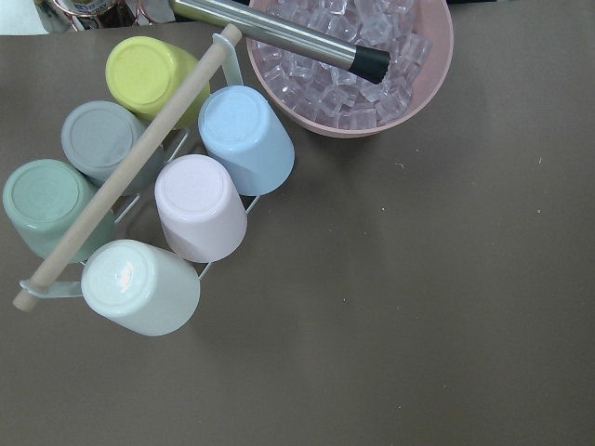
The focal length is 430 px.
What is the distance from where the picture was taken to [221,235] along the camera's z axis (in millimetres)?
347

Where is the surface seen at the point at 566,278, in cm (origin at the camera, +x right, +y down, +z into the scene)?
(30.6, 6.0, 49.1)

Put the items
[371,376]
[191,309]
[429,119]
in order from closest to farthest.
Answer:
1. [191,309]
2. [371,376]
3. [429,119]

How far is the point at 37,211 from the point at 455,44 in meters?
0.476

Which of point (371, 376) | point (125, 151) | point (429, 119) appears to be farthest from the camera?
point (429, 119)

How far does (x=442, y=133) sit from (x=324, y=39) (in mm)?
190

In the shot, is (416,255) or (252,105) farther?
(416,255)

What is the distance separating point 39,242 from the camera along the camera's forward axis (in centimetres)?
32.5

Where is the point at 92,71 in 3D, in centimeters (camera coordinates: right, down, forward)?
(-23.3, -17.6, 49.0)

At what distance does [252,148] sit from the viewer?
32.7cm

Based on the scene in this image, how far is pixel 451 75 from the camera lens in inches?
20.16

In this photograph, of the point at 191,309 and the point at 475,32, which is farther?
the point at 475,32

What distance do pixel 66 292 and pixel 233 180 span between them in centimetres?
15.4

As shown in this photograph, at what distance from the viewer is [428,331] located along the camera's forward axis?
1.560 feet

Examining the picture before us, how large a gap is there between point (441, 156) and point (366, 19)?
172 millimetres

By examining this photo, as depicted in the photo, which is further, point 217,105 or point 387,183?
point 387,183

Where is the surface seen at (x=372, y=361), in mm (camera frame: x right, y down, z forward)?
(81, 148, 469)

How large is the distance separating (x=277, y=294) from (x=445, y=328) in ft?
0.621

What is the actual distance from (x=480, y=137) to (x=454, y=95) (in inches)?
2.32

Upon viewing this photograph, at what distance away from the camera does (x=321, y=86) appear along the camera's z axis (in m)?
0.447

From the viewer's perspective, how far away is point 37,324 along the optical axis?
455mm

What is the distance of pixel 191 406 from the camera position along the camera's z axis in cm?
45.4

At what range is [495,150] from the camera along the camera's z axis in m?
0.504
